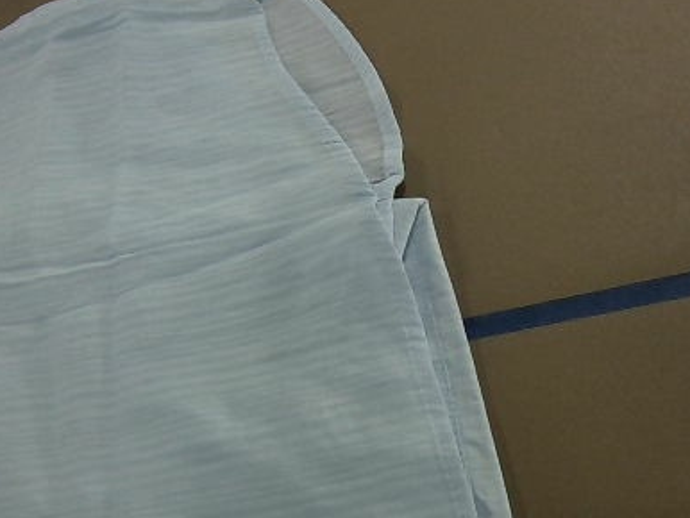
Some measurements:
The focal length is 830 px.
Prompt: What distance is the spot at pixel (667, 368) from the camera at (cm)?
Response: In camera coordinates, the spot at pixel (667, 368) has a depth of 29.7 cm.

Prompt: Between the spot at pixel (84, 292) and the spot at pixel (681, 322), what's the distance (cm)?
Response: The distance separating the spot at pixel (84, 292) and the spot at pixel (681, 322) is roughly 27.5 cm.

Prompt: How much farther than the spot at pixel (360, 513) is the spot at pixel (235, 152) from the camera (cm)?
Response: The depth of the spot at pixel (235, 152) exceeds that of the spot at pixel (360, 513) by 10.3 cm.

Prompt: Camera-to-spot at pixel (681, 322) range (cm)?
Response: The distance between the camera and the spot at pixel (681, 322) comes out to 30.3 cm.

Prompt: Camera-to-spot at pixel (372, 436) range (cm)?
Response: Looking through the camera, the spot at pixel (372, 436) is about 32.5 cm away.

